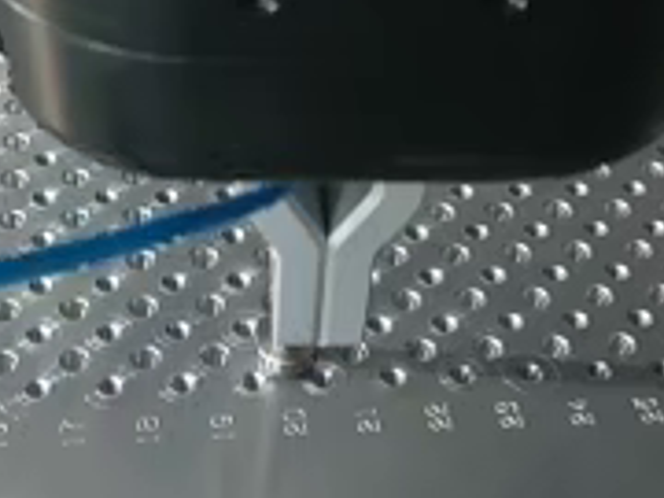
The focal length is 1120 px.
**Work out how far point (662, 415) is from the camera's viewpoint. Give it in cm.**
32.1 cm

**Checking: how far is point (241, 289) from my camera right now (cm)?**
33.7 cm

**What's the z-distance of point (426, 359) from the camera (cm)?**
32.6 cm

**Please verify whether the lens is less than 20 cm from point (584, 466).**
Nope

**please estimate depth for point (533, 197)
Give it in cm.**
38.5 cm

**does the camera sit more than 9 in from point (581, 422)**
Yep

